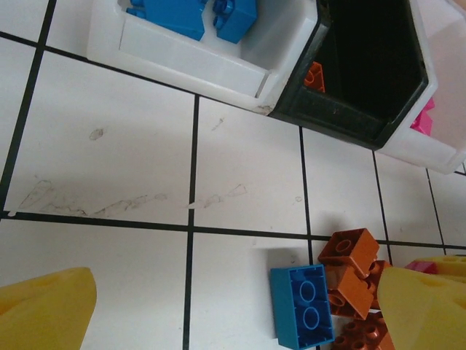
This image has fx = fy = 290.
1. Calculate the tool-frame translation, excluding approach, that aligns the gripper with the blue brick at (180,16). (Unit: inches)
left: 1.4 in; up: 3.3 in
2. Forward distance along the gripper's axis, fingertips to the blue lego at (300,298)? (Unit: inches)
2.5 in
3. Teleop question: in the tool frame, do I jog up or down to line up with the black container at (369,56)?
up
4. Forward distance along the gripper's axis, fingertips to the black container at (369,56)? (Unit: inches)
9.1 in
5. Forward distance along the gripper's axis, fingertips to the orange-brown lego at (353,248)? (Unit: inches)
3.7 in
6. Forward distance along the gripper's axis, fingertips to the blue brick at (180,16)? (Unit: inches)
5.5 in
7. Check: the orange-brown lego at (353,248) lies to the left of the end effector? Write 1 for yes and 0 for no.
0
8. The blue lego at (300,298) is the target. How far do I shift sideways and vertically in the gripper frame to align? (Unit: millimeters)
right: 43 mm; down: 81 mm
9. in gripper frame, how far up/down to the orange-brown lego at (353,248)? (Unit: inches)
down: 2.6 in
